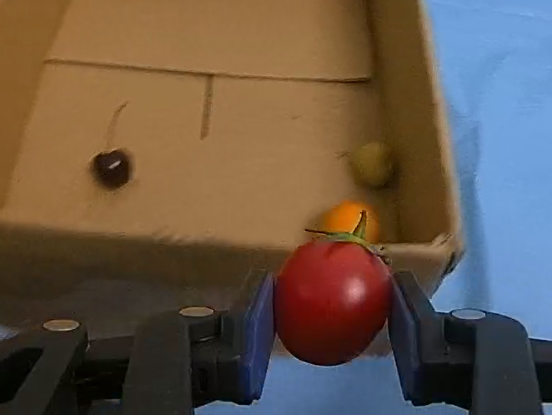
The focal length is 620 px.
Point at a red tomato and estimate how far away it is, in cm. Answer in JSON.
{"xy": [331, 299], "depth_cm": 13.1}
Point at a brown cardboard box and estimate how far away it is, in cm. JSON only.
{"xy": [233, 31], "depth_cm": 50.0}
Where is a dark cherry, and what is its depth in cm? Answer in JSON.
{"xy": [112, 167], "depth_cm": 38.0}
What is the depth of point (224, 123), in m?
0.444
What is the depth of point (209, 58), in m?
0.479
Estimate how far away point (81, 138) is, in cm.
41.4
